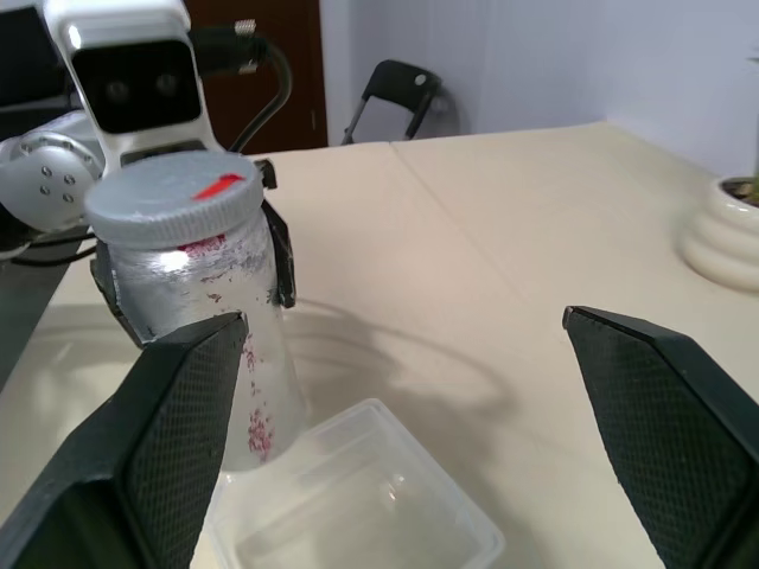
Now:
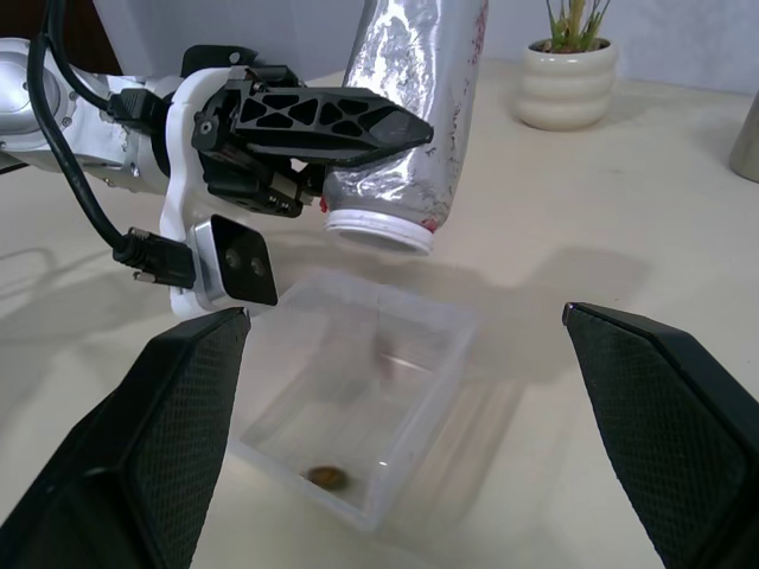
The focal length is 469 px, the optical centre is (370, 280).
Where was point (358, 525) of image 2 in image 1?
out of view
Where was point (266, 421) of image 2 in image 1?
[272, 531]
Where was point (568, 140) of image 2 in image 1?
[733, 305]
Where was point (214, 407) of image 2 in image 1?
on the gripper
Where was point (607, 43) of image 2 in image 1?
out of view
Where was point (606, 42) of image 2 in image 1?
out of view
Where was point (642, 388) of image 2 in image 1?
on the gripper
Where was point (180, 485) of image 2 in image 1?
on the gripper
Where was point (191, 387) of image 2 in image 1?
on the gripper
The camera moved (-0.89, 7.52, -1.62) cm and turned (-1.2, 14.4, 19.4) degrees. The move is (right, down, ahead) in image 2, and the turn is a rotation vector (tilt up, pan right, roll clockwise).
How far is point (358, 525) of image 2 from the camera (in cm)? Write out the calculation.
In image 1: out of view, so can't triangulate
Depth ≈ 20.5 cm
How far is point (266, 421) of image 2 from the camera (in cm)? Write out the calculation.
In image 1: (272, 531)
Lens distortion: small
Corrected for the turn = (272, 531) rotated by (1.2, -14.4, -19.4) degrees = (240, 574)
Shift in y = 574 - 421 = 153 px
Pixels from centre = 574 - 280 = 294 px
Depth = (focal length * move down - pixels from centre * move ahead) / shift = (469 * 7.52 - 294 * (-1.62)) / 153 = (3526.88 - (-476.28)) / 153 = 4003.16 / 153 = 26.2 cm
